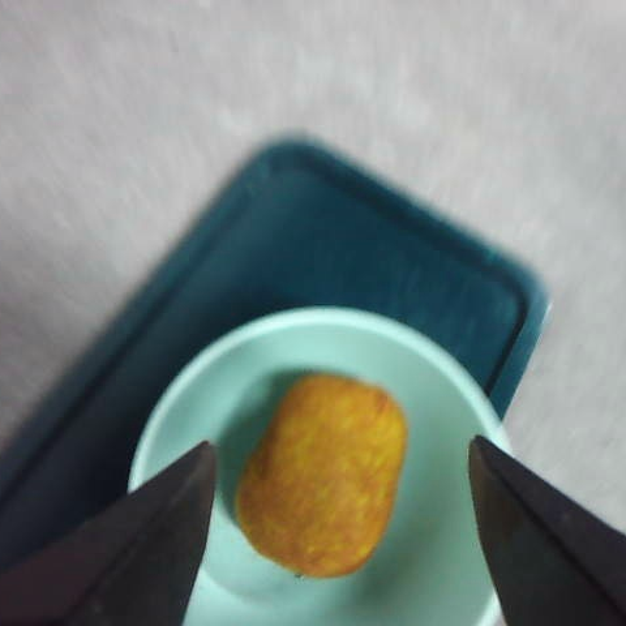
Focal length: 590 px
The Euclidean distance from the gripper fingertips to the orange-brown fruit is 78 mm.
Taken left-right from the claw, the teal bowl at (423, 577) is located 27 mm right.
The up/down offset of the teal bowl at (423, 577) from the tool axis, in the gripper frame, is 91 mm down.
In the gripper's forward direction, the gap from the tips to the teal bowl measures 60 mm.
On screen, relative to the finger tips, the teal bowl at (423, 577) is lower.
